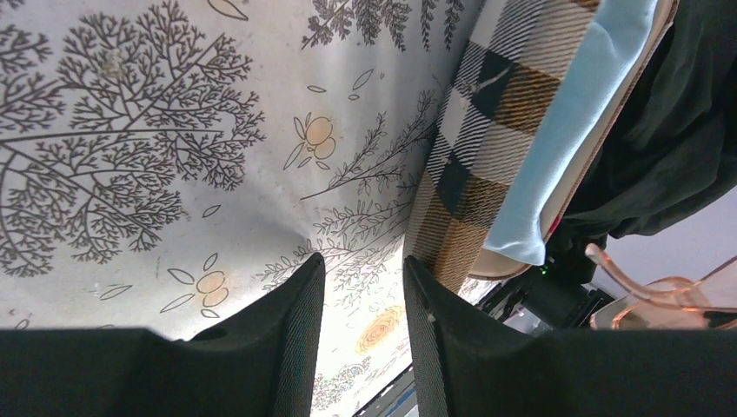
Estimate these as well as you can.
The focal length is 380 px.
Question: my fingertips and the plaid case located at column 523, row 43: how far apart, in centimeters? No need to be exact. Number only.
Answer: 9

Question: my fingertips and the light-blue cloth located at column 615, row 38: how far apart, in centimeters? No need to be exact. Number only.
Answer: 12

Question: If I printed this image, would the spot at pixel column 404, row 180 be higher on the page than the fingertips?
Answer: yes

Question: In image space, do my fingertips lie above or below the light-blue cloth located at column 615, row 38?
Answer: below

